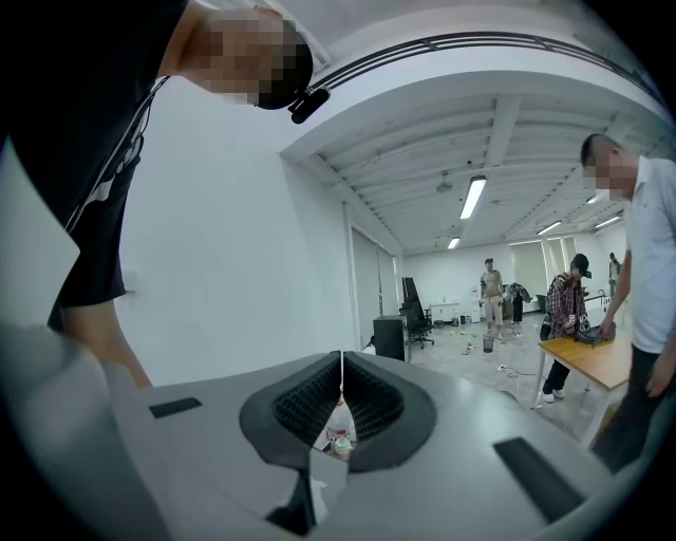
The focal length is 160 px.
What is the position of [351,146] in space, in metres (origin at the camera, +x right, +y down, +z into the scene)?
(0.087, -1.310, 1.383)

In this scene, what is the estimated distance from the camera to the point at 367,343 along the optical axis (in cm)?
270.2

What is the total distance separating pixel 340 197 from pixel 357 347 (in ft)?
6.498

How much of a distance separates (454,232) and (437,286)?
1709 mm

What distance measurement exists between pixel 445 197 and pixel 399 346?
2.460 meters

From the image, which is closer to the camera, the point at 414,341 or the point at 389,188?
the point at 389,188

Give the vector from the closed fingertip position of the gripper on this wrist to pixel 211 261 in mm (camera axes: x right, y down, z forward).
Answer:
(-673, -116, 584)

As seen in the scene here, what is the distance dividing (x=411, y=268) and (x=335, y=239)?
12.955ft

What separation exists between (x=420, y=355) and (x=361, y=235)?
8.954 ft

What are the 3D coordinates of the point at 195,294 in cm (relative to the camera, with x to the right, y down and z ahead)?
(-70.9, 10.0, 60.6)

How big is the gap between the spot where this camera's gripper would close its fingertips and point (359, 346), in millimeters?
2018

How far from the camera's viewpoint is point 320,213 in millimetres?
1595

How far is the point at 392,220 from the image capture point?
3205 mm

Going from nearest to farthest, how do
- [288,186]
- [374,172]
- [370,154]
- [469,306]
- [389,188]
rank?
[288,186] < [370,154] < [374,172] < [389,188] < [469,306]

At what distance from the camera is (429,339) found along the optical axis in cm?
345.2

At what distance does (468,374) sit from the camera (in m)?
1.793

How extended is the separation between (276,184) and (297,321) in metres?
1.084

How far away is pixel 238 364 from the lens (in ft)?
2.367

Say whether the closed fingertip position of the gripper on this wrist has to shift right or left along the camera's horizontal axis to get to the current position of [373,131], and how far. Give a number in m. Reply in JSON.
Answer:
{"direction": "right", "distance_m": 0.297}

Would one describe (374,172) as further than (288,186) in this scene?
Yes

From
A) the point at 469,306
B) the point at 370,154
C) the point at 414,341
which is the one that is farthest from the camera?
the point at 469,306

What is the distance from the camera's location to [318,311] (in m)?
1.392

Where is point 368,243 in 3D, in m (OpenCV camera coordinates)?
(0.532, -0.631, 3.283)

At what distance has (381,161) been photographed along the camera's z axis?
158.9cm

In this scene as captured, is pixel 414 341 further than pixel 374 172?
Yes

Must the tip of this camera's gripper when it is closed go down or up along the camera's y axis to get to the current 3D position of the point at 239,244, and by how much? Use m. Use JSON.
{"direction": "up", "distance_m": 0.224}

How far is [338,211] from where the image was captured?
1.955 metres
